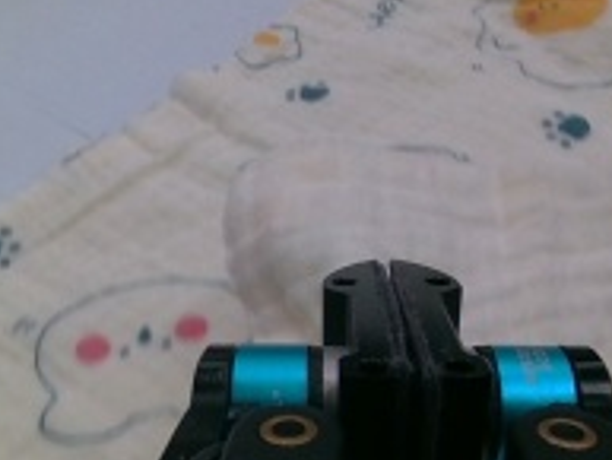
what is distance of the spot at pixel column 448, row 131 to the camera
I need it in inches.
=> 9.2 inches
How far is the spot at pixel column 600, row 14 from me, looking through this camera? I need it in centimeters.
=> 28.2 centimeters
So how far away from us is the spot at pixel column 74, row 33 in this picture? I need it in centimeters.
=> 28.7 centimeters
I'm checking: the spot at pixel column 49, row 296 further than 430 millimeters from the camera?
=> no
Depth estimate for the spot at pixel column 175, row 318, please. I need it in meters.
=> 0.181 meters
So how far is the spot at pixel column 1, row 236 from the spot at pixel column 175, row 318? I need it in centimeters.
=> 6.5 centimeters
